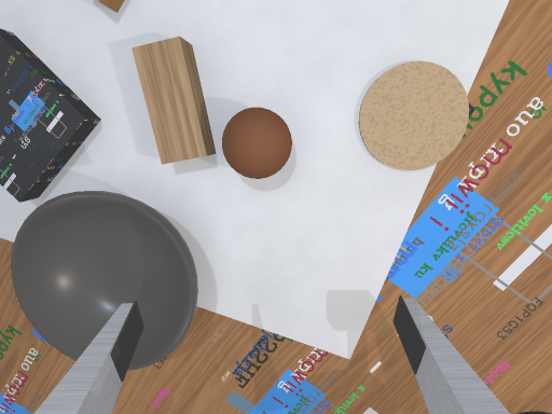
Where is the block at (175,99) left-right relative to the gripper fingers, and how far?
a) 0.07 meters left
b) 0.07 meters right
a
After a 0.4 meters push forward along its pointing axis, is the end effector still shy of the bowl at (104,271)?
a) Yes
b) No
b
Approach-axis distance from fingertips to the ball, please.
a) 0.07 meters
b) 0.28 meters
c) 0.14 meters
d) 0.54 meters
c
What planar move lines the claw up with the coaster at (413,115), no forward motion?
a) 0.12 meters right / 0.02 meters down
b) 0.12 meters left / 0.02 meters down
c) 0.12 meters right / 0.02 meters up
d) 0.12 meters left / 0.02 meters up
c
